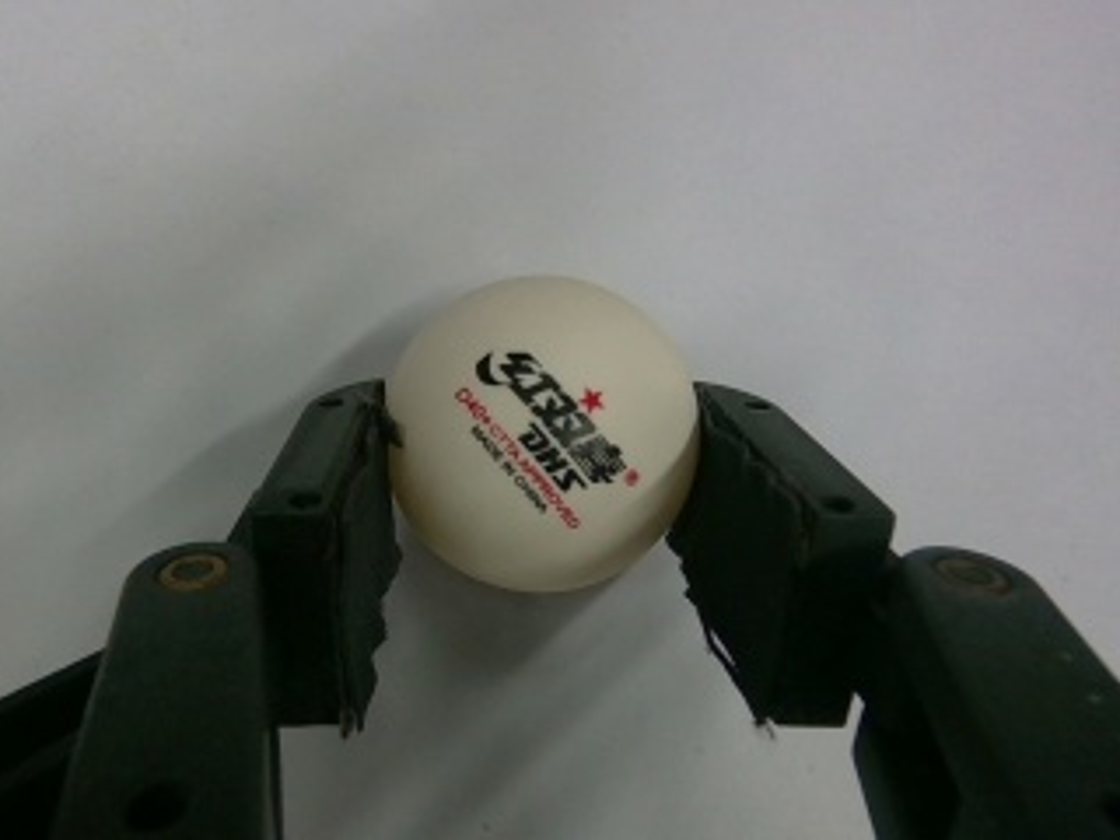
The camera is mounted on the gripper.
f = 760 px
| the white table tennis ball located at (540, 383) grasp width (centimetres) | 3.0 |
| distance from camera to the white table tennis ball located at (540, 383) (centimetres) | 7.2 |
